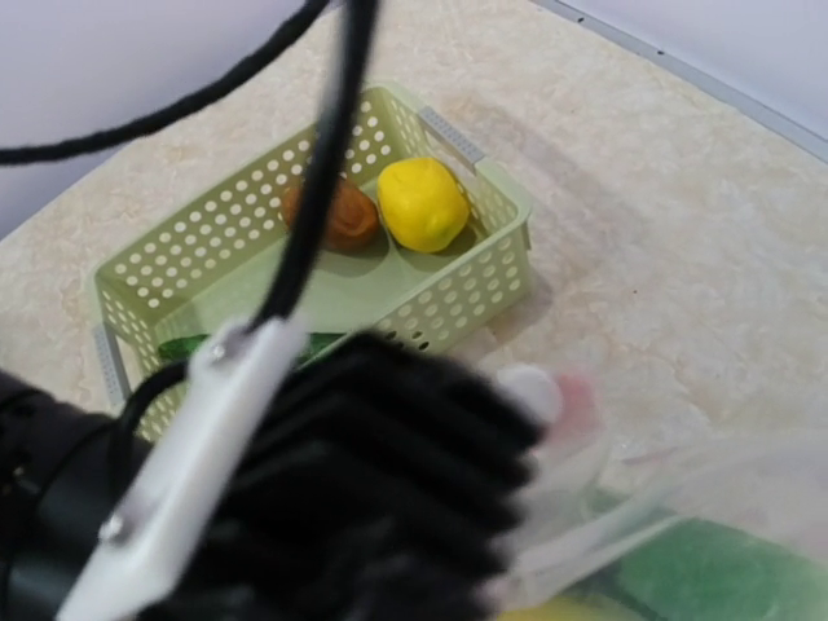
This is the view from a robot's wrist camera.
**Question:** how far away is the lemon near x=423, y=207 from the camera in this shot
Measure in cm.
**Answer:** 46.0 cm

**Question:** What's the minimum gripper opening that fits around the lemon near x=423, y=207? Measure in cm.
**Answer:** 5.9 cm

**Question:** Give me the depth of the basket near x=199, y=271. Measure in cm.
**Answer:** 54.4 cm

